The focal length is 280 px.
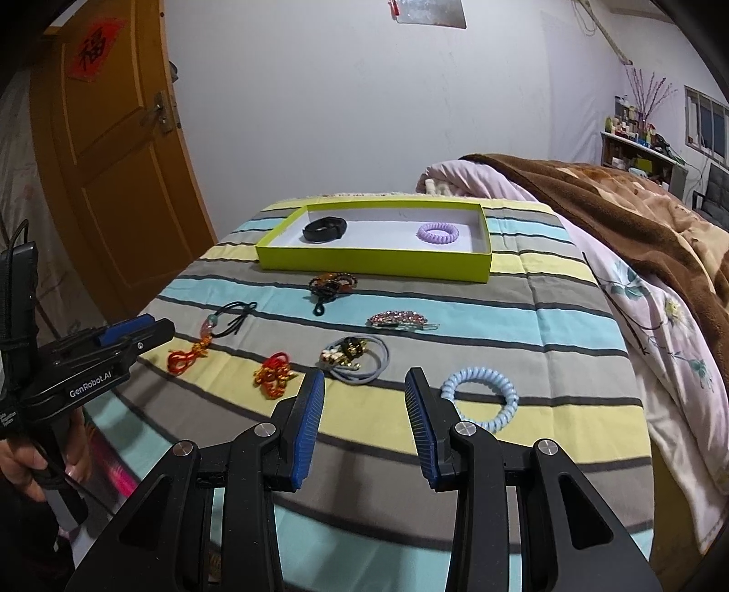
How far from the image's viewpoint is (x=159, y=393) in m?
0.20

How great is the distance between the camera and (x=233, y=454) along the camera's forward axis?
6.4cm

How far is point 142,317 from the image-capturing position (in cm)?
19.3

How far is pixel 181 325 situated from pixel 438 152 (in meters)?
1.45

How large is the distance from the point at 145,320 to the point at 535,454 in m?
0.28

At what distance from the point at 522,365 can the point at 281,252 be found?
11.03 inches

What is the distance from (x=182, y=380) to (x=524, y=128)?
6.248 feet

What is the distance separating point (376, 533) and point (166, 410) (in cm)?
19.6

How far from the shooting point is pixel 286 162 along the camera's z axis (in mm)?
1198

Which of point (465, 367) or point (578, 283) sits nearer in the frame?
point (465, 367)

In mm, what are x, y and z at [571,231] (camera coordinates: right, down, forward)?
(389, -139, 402)

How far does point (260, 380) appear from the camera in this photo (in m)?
0.21

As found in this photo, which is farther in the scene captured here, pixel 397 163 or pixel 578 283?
pixel 397 163

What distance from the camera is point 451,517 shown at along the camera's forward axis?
0.381 feet

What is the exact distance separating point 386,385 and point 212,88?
145.5 centimetres

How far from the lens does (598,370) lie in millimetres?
162

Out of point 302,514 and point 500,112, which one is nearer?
point 302,514

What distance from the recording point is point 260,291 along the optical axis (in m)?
0.31

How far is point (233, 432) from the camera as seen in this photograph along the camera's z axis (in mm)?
174

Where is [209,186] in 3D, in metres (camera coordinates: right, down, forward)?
(-0.772, -0.607, 1.176)

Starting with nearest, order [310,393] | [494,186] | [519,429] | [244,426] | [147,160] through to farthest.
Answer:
[310,393], [519,429], [244,426], [494,186], [147,160]

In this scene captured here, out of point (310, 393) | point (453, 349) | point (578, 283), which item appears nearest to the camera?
point (310, 393)

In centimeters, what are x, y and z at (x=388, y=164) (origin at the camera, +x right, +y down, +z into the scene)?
(13.4, -72.0, 129.5)
